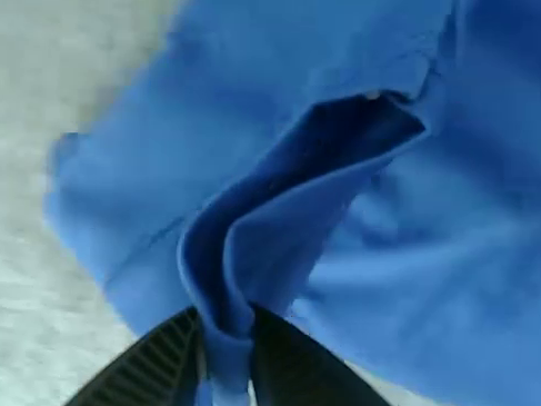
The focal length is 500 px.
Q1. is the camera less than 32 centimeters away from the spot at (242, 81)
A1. yes

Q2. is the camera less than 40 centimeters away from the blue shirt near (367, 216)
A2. yes

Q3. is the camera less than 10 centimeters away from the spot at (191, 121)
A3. no

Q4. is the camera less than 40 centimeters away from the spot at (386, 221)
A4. yes

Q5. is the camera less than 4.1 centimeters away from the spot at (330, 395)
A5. no

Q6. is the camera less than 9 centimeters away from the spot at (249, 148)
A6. no

